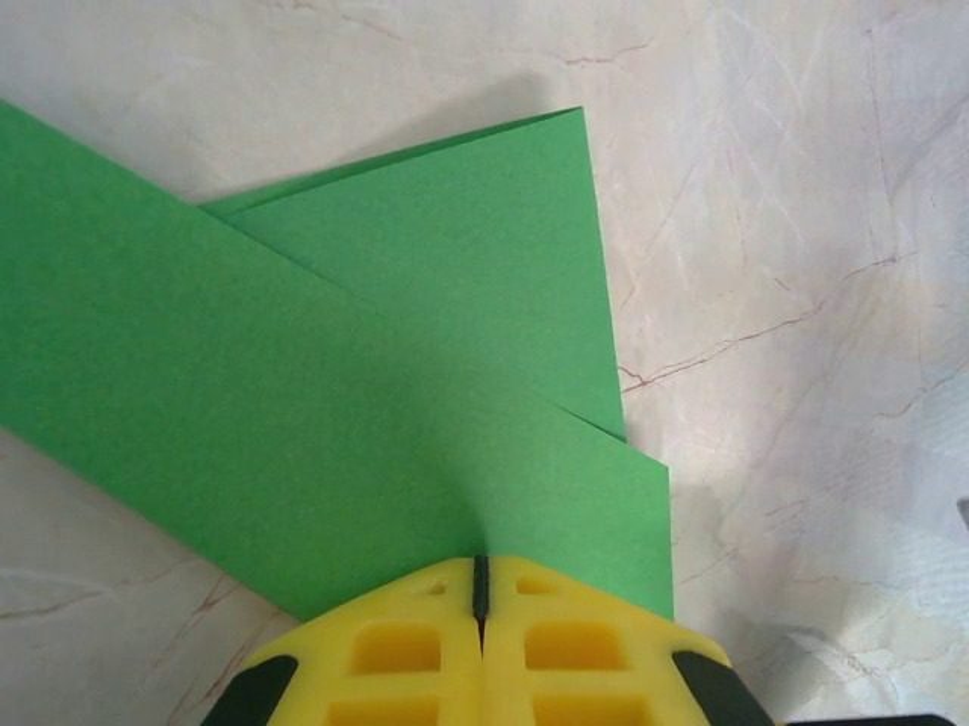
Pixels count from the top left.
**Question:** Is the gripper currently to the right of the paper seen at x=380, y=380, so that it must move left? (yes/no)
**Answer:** Yes.

